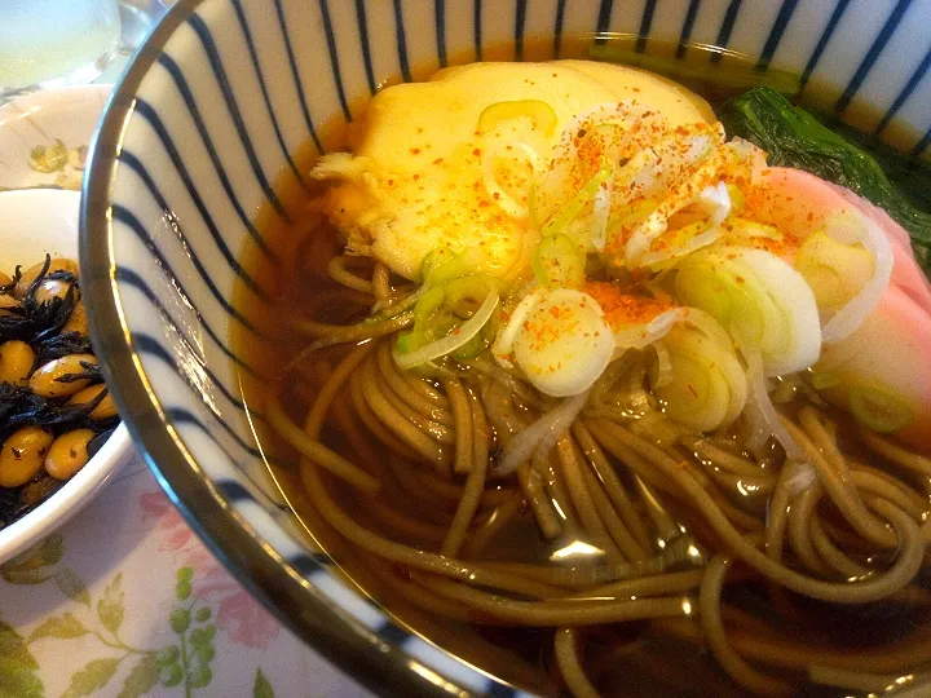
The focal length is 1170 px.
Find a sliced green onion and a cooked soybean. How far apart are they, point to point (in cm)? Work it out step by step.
Sliced green onion: pixel (755, 304), depth ≈ 18.3 cm
Cooked soybean: pixel (62, 376), depth ≈ 20.9 cm
Gap across the image ≈ 11.8 cm
Depth gap = 20.9 − 18.3 = 2.6 cm
Distance = √(gap across the image² + depth gap²) = √(11.8² + 2.6²) = 12.1 cm
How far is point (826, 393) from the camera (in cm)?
19.5
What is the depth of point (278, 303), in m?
0.204
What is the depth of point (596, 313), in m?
0.183
